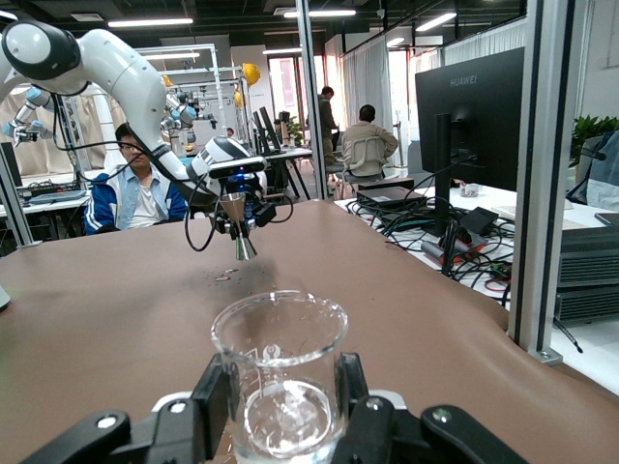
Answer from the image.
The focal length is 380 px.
* **distance the jigger seen at (235, 208) to the surface at (296, 261):** 10.9 inches
* **the jigger seen at (235, 208) z distance from camera:** 28.2 inches
* **shallower of the surface at (296, 261) and the surface at (505, 383):** The surface at (505, 383)
* **nearest pick (the surface at (348, 281), the surface at (91, 404)):** The surface at (91, 404)
* **distance from camera to the surface at (118, 100):** 29.2 inches
* **estimated depth of the surface at (275, 423):** 5.1 inches
* **the surface at (129, 373) observed depth:** 22.4 inches
* **straight-line distance the surface at (505, 383) to the surface at (91, 404):** 21.6 inches
